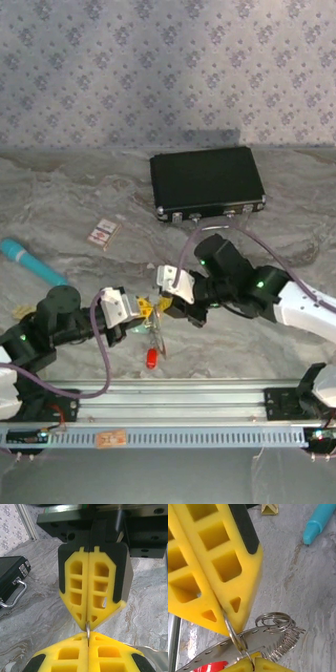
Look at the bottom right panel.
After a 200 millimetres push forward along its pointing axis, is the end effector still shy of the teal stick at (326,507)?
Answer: yes
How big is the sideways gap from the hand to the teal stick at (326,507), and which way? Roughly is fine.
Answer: Looks like 14 centimetres right.
